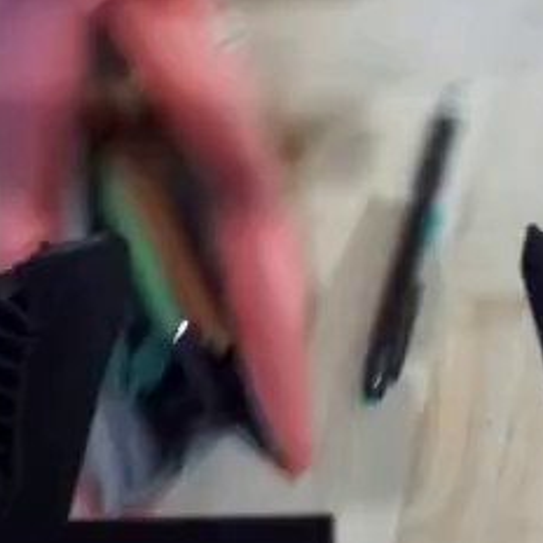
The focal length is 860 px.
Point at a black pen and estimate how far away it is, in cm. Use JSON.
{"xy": [401, 284], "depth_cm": 37.9}
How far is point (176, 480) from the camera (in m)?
0.375
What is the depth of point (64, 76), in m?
0.267
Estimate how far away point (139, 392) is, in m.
0.338
